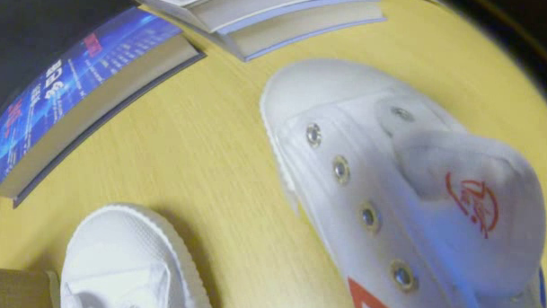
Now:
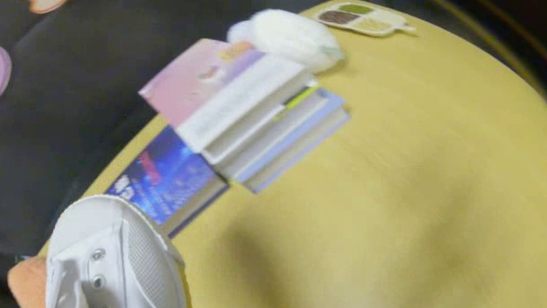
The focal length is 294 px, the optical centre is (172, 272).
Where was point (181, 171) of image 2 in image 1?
[135, 34]
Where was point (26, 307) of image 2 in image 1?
out of view
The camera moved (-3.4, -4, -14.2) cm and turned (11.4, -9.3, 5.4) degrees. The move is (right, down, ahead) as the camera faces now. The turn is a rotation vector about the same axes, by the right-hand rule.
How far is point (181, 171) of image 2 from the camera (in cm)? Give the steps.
Match in image 1: (135, 34)
Lens distortion: too large to triangulate
Estimated depth ≈ 35.8 cm
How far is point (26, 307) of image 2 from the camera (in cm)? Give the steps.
Match in image 1: out of view, so can't triangulate
Estimated depth ≈ 47.3 cm
